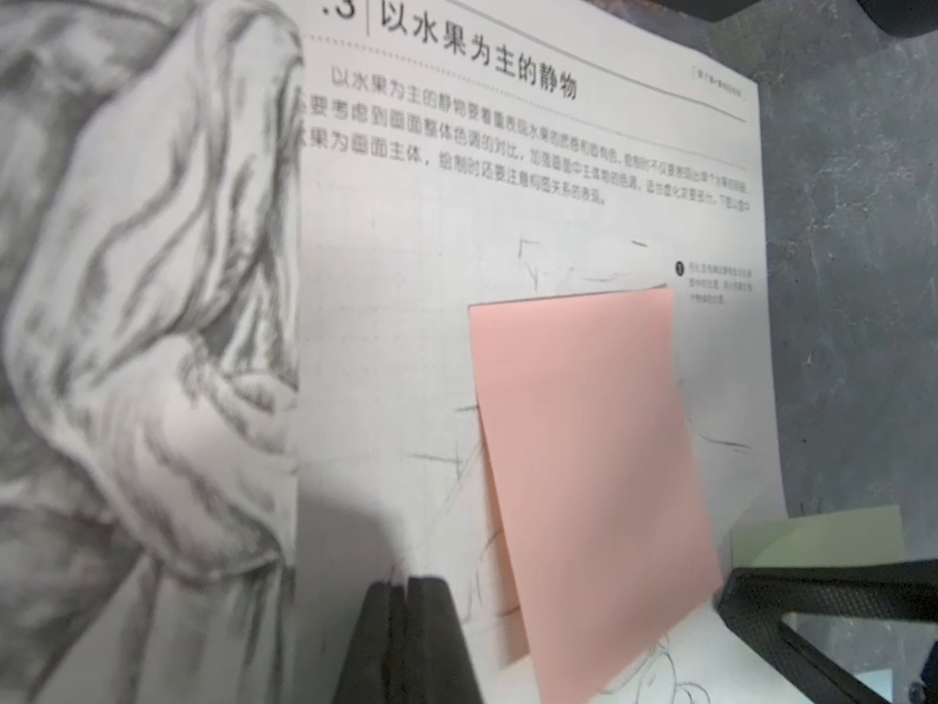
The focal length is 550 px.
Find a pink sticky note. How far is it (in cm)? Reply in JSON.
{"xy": [576, 385], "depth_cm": 13.1}
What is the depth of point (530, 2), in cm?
13.2
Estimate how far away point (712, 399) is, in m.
0.166
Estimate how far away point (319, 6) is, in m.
0.100
